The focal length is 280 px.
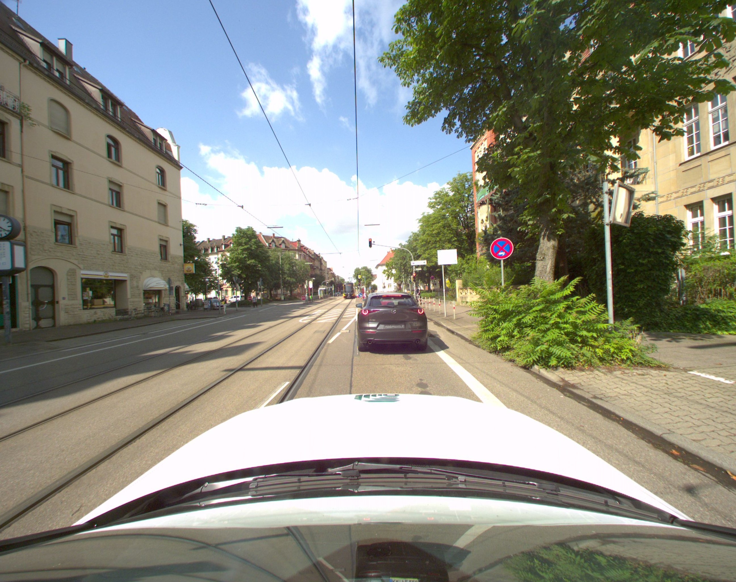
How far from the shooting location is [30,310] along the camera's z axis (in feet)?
49.8

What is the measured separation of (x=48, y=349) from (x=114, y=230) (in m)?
14.7

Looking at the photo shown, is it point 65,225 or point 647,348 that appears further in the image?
point 65,225

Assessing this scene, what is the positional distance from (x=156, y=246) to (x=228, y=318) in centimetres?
1040

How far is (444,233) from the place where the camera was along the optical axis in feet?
104

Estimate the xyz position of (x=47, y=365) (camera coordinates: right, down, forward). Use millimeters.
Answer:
(-8884, 2035, 7511)

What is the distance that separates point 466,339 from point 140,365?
29.1 feet

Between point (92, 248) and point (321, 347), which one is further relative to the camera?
point (92, 248)

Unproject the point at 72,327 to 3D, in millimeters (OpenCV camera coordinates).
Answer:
(-18420, 2288, 16853)

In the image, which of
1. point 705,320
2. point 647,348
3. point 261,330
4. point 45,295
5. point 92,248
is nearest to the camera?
point 647,348

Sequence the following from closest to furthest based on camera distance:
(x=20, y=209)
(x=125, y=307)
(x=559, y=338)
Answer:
(x=559, y=338)
(x=20, y=209)
(x=125, y=307)

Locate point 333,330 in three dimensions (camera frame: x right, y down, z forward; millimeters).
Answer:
(-1524, 1589, 10688)

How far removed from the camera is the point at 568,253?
13989mm

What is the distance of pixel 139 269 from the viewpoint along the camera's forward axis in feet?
75.8

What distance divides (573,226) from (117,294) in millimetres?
30313

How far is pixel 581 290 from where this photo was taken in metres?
13.1

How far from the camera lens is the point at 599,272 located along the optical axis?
8.18 m

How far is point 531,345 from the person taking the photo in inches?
224

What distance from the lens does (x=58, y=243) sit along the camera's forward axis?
17353 millimetres

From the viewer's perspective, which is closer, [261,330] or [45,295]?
[261,330]

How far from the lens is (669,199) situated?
12.0m

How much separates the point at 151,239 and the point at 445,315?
26.4 meters

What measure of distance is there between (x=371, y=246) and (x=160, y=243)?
20.0m
